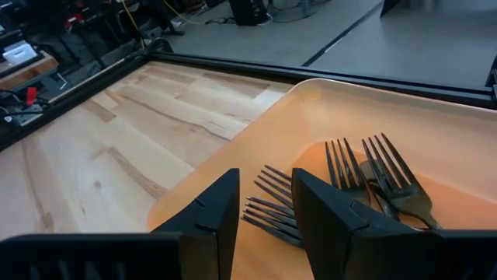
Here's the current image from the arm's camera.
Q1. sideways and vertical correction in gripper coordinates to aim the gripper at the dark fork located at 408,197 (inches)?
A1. 4.1in right, 1.9in down.

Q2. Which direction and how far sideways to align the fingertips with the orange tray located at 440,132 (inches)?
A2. 4.8in right.

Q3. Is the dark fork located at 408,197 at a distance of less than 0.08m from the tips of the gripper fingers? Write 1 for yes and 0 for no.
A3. 0

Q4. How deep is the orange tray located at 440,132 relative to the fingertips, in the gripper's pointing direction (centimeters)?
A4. ~6.8cm.

